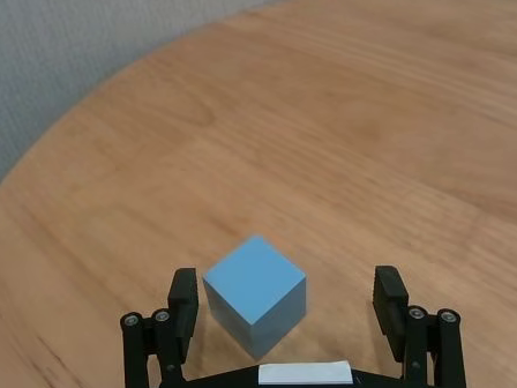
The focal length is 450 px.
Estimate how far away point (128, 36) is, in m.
0.376
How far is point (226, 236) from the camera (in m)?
0.232
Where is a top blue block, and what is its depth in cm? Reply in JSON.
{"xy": [254, 276], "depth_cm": 17.8}
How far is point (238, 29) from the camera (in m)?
0.400
